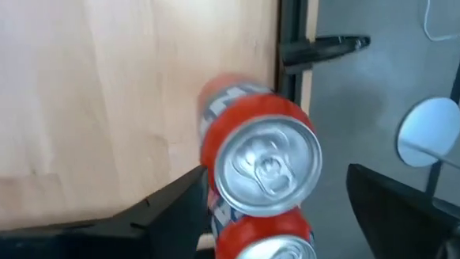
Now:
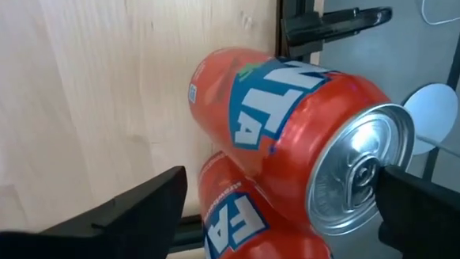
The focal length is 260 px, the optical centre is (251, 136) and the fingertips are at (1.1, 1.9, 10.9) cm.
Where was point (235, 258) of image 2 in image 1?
[233, 228]
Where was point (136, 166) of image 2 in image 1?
[156, 162]
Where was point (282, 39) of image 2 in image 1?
[279, 59]
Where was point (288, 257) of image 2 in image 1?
[265, 230]
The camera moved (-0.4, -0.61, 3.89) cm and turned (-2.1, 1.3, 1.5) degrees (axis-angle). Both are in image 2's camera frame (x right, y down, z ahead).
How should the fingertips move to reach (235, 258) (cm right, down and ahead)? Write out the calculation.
Match in image 1: (233, 228)
Lens distortion: small
Without the rotation = (233, 228) rotated by (2.1, -1.3, -1.5) degrees = (230, 218)
Shift in y = 218 − 258 = -40 px
Pixels from centre = 218 − 136 = 82 px
Depth = (focal length × move down − pixels from centre × move ahead) / shift = (260 × (-0.61) − 82 × 3.89) / (-40) = (-158.6 − 318.98) / (-40) = -477.58 / (-40) = 11.9 cm
Right of the camera = (x − centre x) × depth / focal length = (235 − 251) × 11.9 / 260 = -0.7 cm
Down from the camera = (y − centre y) × depth / focal length = (258 − 136) × 11.9 / 260 = 5.6 cm
From the fingertips = (right, down, depth) − fingertips = (-0.7, 5.6, 11.9) − (1.1, 1.9, 10.9) = (-1.8, 3.7, 1.0) cm
Between the fingers? no
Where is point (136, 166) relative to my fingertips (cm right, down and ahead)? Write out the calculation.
Match in image 1: (156, 162)
Lens distortion: small, but there's too little parallax to triangulate reliably
Estimated depth ≈ 20.5 cm
Right of the camera = (x − centre x) × depth / focal length = (136 − 251) × 20.5 / 260 = -9.1 cm
Down from the camera = (y − centre y) × depth / focal length = (166 − 136) × 20.5 / 260 = 2.4 cm
From the fingertips = (right, down, depth) − fingertips = (-9.1, 2.4, 20.5) − (1.1, 1.9, 10.9) = (-10.2, 0.5, 9.6) cm
Between the fingers? no
